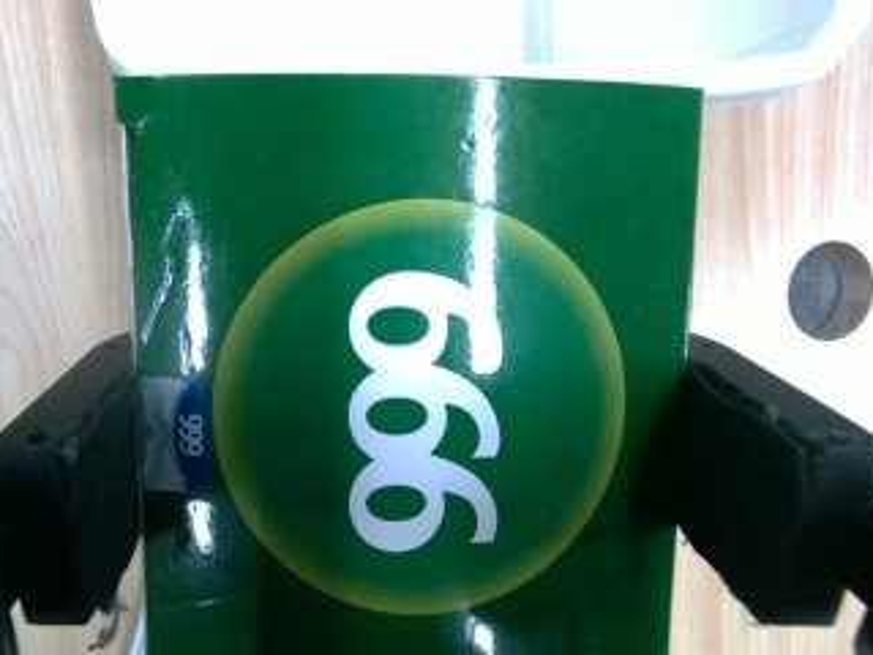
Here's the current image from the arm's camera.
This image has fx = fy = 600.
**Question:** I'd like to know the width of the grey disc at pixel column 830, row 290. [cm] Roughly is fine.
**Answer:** I'd estimate 5 cm.

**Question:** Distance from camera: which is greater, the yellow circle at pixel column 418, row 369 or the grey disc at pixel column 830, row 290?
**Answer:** It would be the grey disc.

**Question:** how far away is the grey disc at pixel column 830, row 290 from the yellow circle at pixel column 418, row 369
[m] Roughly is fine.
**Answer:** approx 0.32 m

